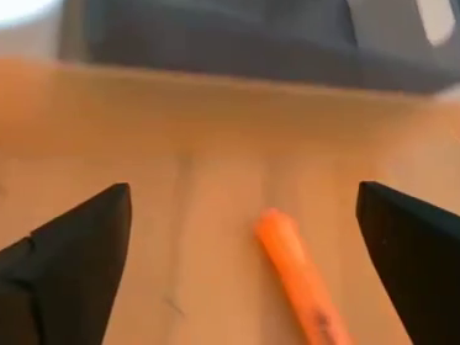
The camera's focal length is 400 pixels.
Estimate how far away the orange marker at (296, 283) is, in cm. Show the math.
Real span ≈ 1.9 cm
Edges: (283, 290), (319, 272)
Span in pixels = √((319 - 283)² + (290 - 272)²) = 40 px
Distance from the camera = focal length × real span / span in pixels = 400 × 1.9 / 40 = 19.0 cm
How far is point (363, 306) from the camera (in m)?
0.206
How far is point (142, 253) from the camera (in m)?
0.183
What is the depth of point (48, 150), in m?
0.190
